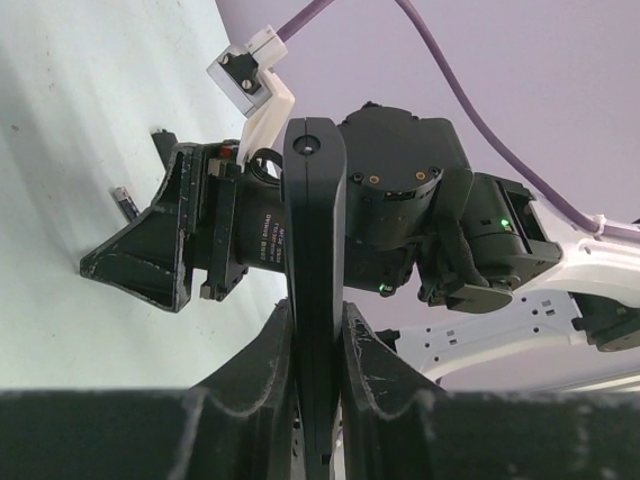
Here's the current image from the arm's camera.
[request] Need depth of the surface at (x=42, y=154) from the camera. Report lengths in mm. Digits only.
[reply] 295
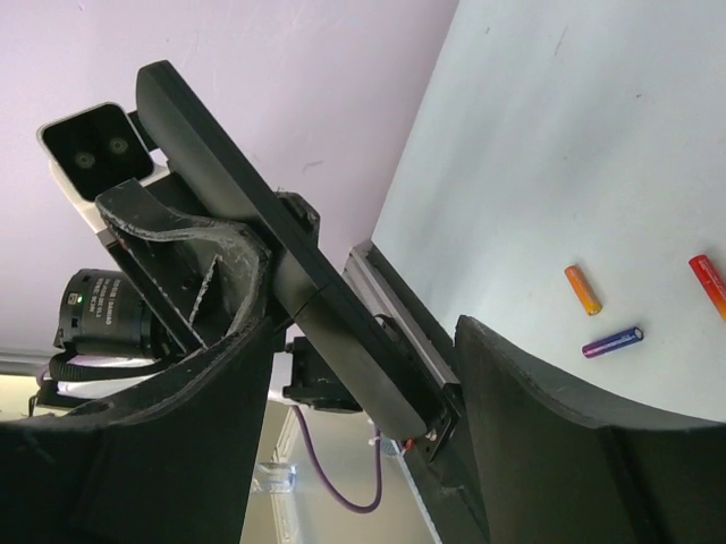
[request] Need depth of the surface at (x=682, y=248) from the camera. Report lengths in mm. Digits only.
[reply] 284
